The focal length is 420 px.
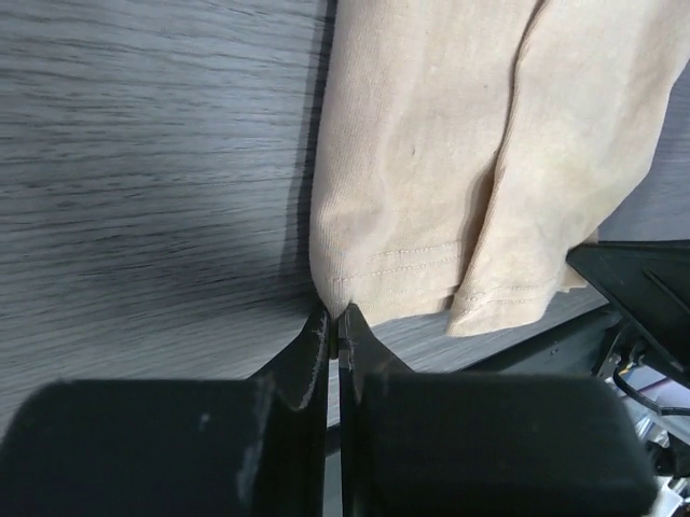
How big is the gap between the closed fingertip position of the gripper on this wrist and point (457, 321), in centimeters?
6.3

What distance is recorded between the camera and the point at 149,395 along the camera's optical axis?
0.03 meters

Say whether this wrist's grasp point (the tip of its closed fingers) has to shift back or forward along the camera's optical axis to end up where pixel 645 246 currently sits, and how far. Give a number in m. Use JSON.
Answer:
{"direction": "forward", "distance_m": 0.073}

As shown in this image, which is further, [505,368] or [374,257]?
[505,368]

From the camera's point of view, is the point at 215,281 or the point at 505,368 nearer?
the point at 215,281

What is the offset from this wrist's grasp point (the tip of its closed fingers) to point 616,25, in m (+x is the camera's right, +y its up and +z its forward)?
(0.111, 0.112, 0.018)

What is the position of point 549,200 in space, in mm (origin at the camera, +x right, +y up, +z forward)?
(93, 27, 193)

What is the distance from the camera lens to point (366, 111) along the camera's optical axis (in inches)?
4.60

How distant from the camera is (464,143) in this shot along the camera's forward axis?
149 millimetres

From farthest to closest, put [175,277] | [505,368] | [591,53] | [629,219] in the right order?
[629,219], [505,368], [591,53], [175,277]

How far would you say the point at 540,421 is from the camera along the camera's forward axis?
0.03 m

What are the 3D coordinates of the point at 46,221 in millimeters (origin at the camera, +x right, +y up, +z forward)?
(-64, 8, 90)

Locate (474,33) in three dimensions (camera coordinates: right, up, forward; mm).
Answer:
(40, 71, 131)

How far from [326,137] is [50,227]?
0.07 meters

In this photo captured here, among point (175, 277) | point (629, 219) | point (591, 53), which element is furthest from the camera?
point (629, 219)

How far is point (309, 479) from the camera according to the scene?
0.06 metres

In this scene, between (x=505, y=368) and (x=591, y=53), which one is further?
(x=505, y=368)

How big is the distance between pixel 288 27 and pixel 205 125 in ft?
0.10

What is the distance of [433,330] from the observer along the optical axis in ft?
0.66

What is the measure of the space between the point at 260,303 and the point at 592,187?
0.18m

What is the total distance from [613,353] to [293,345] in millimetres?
373

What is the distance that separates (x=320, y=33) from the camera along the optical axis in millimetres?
106

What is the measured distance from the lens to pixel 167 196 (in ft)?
0.34

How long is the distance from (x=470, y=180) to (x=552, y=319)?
0.17 m

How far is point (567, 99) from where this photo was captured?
16.9cm

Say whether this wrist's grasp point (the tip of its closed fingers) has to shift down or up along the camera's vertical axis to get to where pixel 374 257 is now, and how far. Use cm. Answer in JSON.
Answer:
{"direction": "up", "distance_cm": 1.9}
